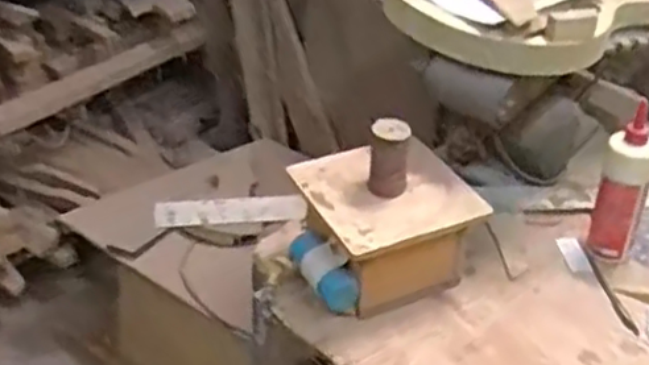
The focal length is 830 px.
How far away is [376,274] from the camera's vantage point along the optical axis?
101.7 centimetres

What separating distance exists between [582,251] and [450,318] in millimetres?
248

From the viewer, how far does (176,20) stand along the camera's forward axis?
2.042 m

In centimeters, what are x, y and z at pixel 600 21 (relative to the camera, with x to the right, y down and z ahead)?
(34.7, -20.2, 102.2)

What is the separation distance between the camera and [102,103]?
207.8 cm

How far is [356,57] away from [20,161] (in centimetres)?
80.7

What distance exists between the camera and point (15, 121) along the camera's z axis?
1.816 m

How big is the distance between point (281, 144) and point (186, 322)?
68.3cm

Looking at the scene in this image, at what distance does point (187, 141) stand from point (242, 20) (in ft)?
1.229

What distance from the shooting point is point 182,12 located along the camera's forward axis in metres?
2.041

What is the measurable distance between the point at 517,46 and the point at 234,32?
1.253 m

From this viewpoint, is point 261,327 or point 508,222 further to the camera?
point 508,222

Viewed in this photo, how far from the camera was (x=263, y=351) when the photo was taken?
1.110 metres

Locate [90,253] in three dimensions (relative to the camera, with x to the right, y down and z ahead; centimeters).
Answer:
(-49.6, 15.3, 179.3)

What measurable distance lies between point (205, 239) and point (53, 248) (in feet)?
1.503

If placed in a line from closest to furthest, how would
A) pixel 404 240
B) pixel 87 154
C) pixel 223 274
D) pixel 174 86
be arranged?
pixel 404 240 → pixel 223 274 → pixel 87 154 → pixel 174 86

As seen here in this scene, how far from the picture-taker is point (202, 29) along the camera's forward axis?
208.3 centimetres

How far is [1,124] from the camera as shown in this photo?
5.884ft

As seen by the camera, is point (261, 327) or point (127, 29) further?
point (127, 29)

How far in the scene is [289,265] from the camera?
108.9cm

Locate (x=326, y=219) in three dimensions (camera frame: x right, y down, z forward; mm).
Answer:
(3, 46, 1021)

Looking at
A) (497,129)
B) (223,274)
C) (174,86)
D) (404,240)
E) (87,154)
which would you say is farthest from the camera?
(174,86)
